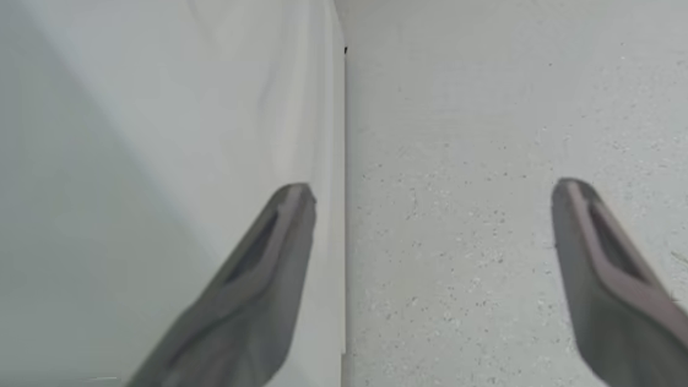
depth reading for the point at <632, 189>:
52.4 centimeters
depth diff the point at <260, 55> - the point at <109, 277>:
10.1 centimeters
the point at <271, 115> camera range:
38.7 centimeters
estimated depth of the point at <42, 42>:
18.6 centimeters
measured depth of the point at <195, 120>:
27.5 centimeters
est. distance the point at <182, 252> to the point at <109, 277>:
3.7 centimeters
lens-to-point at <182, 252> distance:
27.1 centimeters
